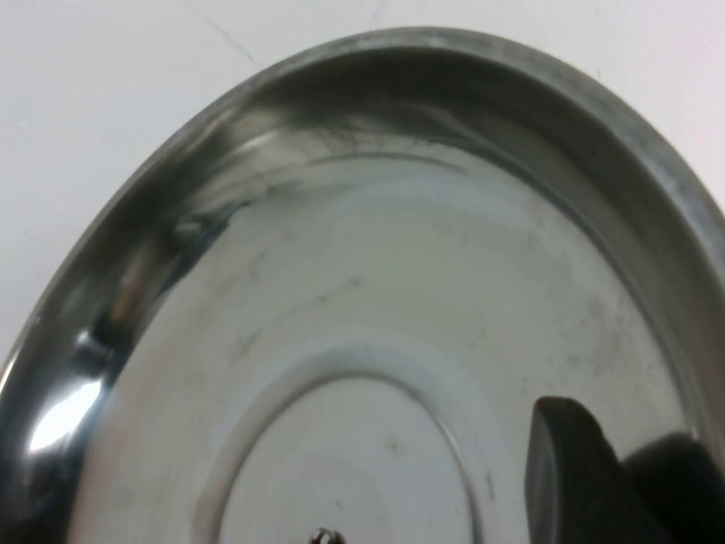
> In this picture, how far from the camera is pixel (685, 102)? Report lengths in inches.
It's about 14.2in away.
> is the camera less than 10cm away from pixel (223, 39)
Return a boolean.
False
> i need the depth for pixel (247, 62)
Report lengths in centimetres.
Estimated at 31.0cm.
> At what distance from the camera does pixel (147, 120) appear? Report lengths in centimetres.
It's roughly 32.7cm from the lens.
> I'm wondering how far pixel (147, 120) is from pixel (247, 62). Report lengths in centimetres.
Estimated: 5.7cm.
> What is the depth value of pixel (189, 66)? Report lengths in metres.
0.314m or so.
